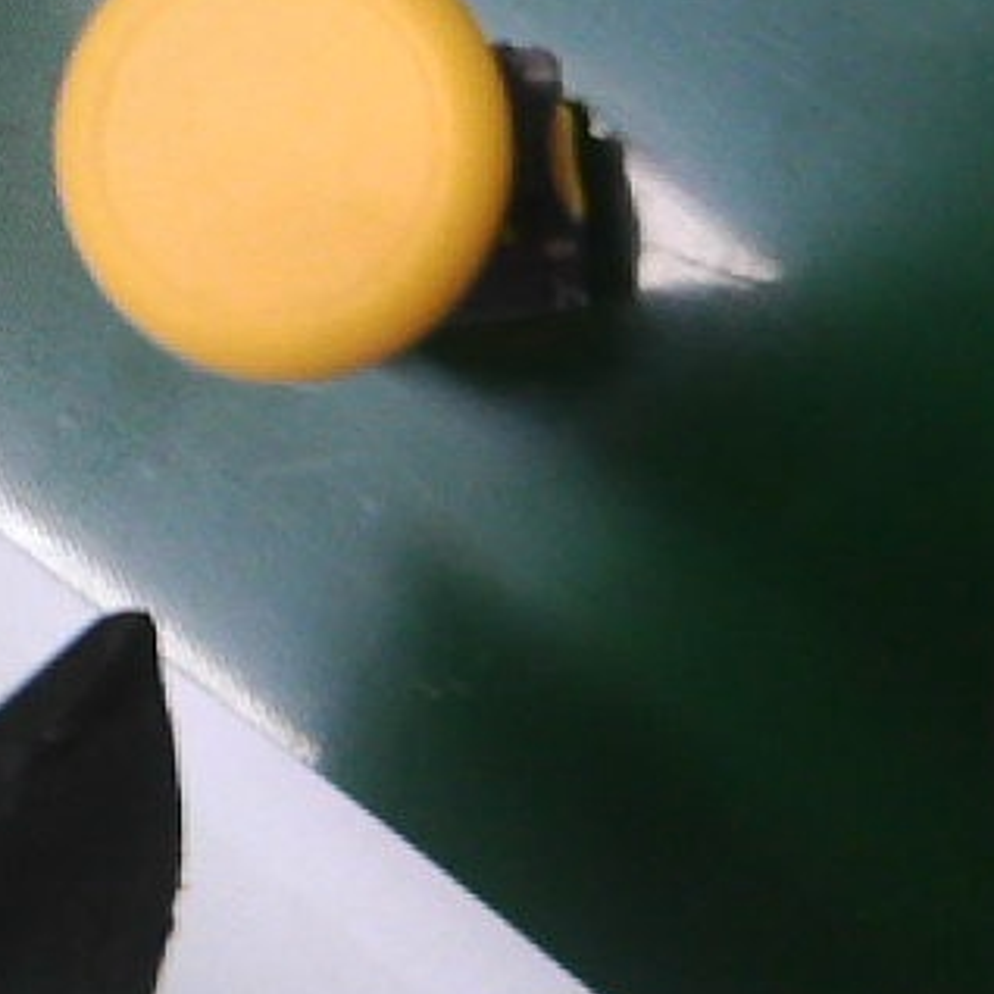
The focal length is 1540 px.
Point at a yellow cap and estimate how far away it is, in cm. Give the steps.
Location: (286, 120)
Edges: (54, 148), (511, 148)
Size in the image = 511 - 54 = 457 px
Actual size ~ 3.8 cm
Depth = focal length * actual size / size in the image = 1540 * 3.8 / 457 = 12.8 cm
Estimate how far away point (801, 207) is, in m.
0.19
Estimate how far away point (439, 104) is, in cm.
12.1
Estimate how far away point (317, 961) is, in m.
0.27
